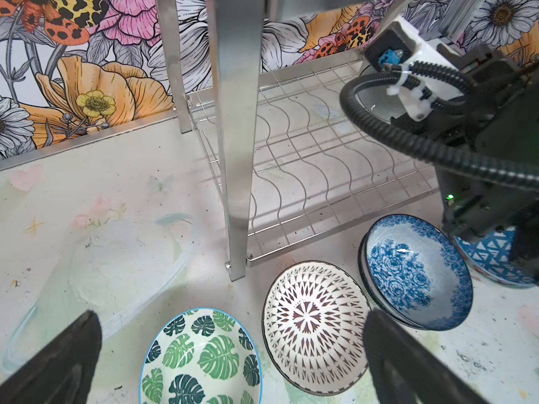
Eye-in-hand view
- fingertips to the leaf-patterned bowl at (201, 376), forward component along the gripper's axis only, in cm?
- approximately 12.1 cm
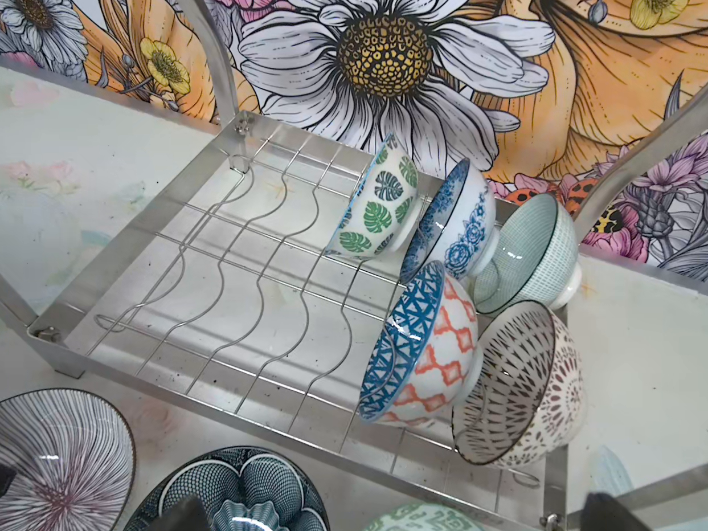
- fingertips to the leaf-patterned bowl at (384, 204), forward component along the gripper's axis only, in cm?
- approximately 24.4 cm
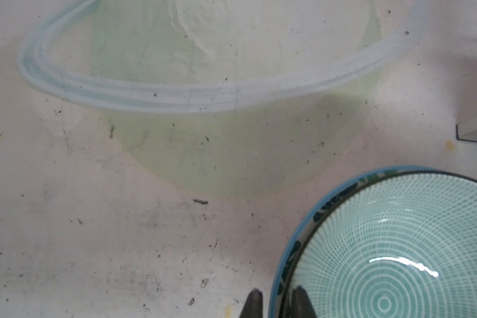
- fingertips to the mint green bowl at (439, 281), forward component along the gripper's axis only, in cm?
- approximately 2.3 cm
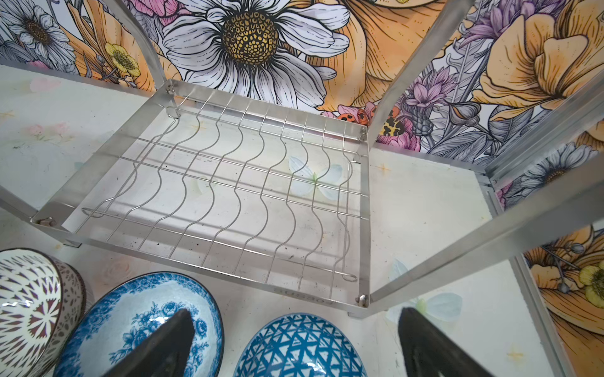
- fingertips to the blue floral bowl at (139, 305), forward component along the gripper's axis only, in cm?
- approximately 8.0 cm
